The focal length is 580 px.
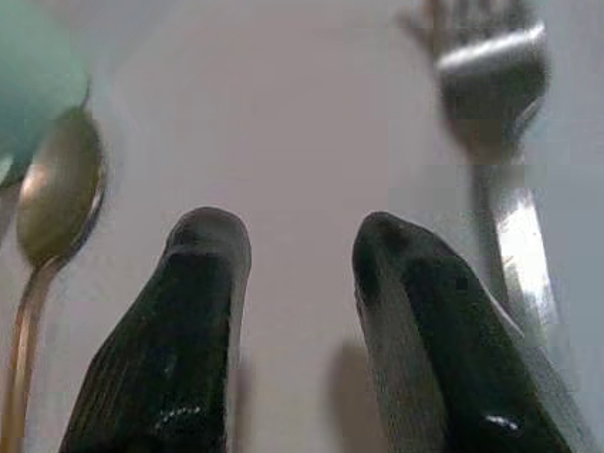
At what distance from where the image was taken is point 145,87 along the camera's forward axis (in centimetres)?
21.1

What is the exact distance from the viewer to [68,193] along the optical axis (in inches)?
7.63

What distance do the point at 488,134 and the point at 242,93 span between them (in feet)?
0.266

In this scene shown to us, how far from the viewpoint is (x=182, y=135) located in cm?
18.7

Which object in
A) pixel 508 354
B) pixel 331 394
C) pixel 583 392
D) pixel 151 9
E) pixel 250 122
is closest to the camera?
pixel 508 354

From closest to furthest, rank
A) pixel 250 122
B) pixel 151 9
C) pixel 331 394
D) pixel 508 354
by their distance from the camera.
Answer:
pixel 508 354
pixel 331 394
pixel 250 122
pixel 151 9

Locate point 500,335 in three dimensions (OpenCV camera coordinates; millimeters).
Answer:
(23, 12, 69)

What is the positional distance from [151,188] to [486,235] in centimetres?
10.6

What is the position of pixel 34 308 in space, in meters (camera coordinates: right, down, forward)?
(-0.087, 0.027, 0.185)

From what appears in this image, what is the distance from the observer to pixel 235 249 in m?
0.087

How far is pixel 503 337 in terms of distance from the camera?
69 millimetres

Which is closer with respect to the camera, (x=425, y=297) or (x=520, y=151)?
(x=425, y=297)

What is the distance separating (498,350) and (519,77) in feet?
0.292

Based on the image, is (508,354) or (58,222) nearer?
(508,354)

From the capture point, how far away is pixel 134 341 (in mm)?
67

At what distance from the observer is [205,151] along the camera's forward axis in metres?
0.179

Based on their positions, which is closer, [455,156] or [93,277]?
[455,156]

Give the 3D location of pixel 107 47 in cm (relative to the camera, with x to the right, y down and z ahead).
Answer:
(-8.4, -7.7, 23.9)

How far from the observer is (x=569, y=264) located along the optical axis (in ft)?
0.375

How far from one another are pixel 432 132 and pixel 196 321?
0.092 m

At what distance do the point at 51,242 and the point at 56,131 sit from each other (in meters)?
0.045

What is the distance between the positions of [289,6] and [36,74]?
0.098m

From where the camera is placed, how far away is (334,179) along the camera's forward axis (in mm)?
150
